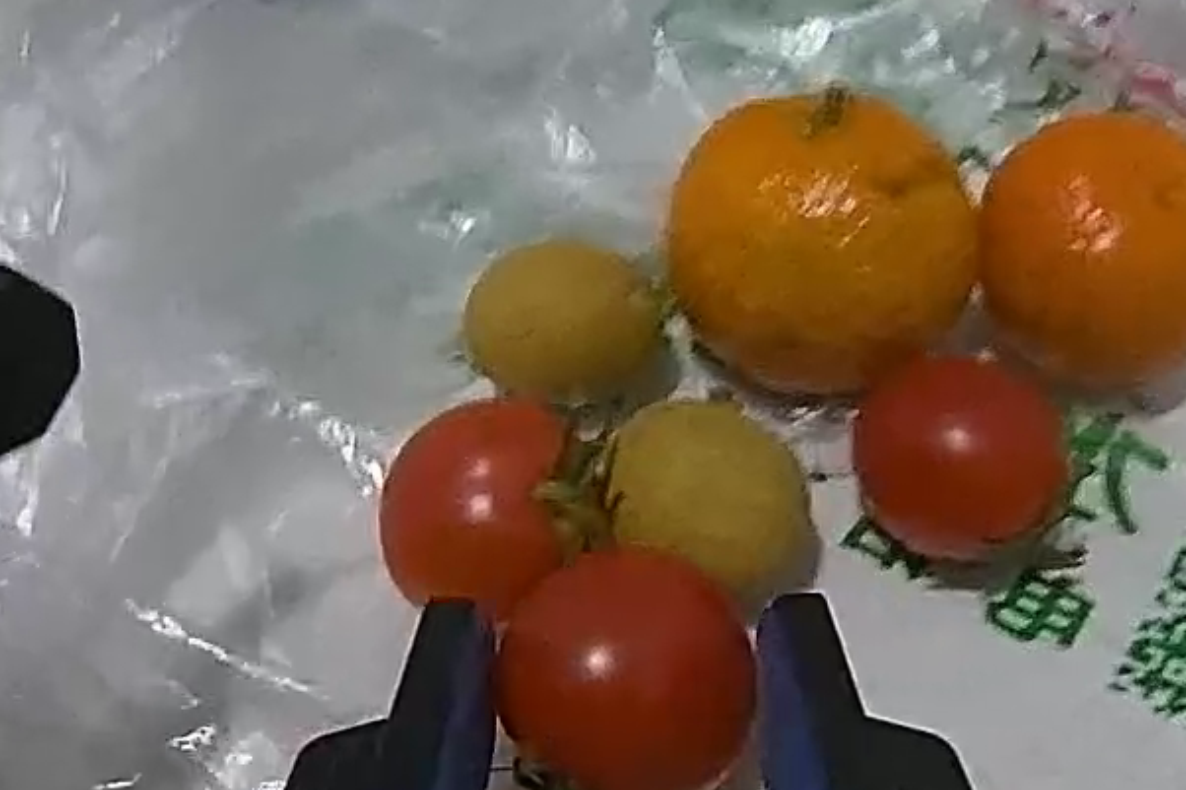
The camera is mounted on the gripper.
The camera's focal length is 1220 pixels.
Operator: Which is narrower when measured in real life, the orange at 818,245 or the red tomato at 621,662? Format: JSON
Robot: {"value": "red tomato"}
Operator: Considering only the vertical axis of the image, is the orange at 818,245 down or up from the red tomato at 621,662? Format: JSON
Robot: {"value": "up"}
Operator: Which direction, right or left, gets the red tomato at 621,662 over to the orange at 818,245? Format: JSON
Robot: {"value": "right"}
